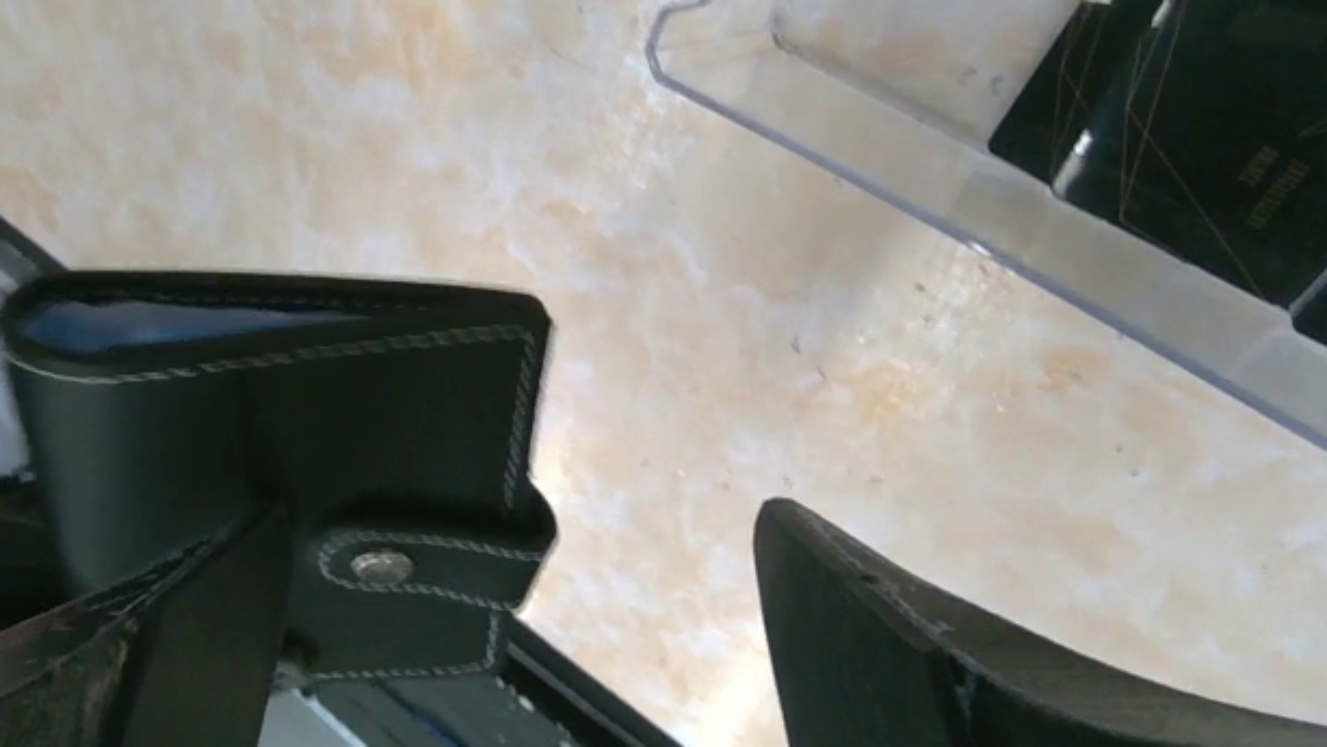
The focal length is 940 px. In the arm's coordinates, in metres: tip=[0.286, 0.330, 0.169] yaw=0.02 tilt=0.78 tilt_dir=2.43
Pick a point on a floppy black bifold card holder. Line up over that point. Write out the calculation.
Floppy black bifold card holder: pixel (232, 397)
Where the gripper would land: (847, 296)
Offset right in the image ≈ -0.027 m
Offset up in the image ≈ 0.024 m (as if seen from straight overhead; perspective puts the point's pixel below the landing spot)
Image right, in the arm's axes = (cos(yaw), sin(yaw)) = (cos(0.02), sin(0.02)) = (1.000, 0.020)
Image up, in the arm's axes = (-sin(yaw), cos(yaw)) = (-0.020, 1.000)
Move = offset right × image right + offset up × image up = -0.027 × (1.000, 0.020) + 0.024 × (-0.020, 1.000) = (-0.027, 0.023) m
Goal = tip + move = (0.286, 0.330) + (-0.027, 0.023) = (0.259, 0.353) m
Distance to move = √((-0.027)² + 0.023²) = 0.035 m
Lined up before moving (within 0.02 m)? 0.035 ≥ 0.02, so no
